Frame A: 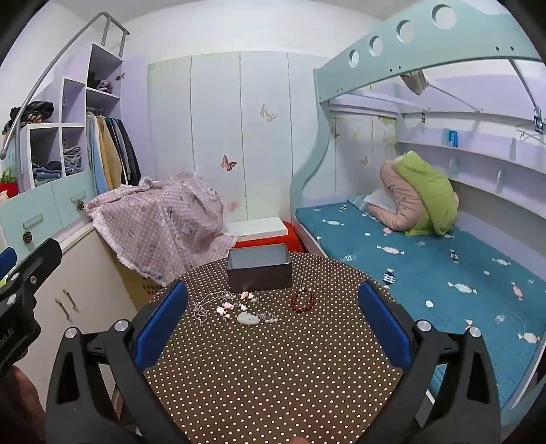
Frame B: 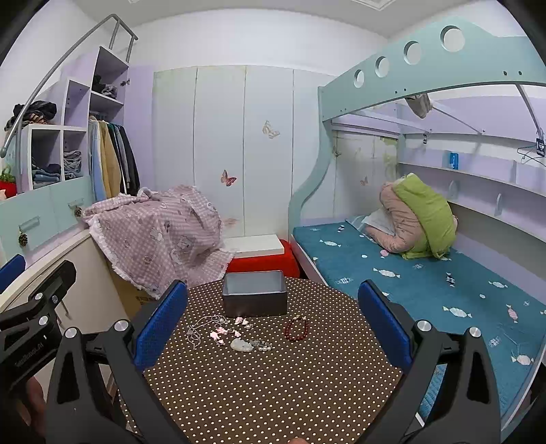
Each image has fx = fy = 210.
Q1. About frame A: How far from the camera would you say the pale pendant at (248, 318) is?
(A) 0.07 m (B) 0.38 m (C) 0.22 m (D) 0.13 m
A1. B

